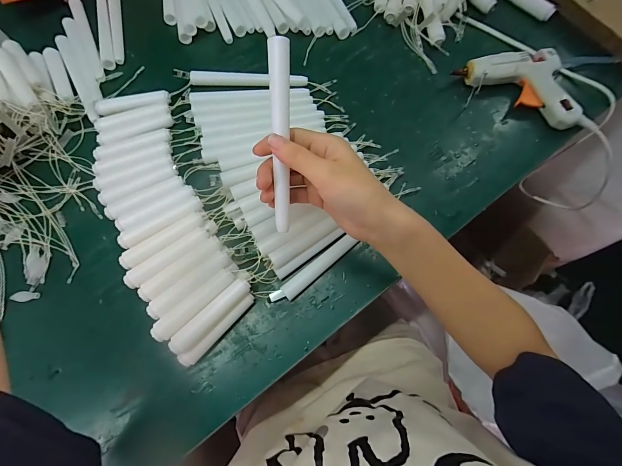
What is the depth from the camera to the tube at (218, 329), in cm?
30.5
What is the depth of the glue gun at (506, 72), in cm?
38.2
